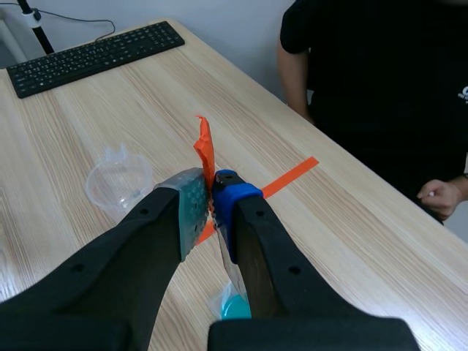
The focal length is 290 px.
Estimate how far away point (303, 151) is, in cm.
55.4
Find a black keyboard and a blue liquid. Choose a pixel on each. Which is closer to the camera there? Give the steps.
Black keyboard: pixel (39, 74), depth ≈ 65.4 cm
Blue liquid: pixel (236, 307), depth ≈ 36.1 cm
Comparison: 36.1 < 65.4
Closer: blue liquid
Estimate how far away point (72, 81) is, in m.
0.662
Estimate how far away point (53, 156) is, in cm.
53.5
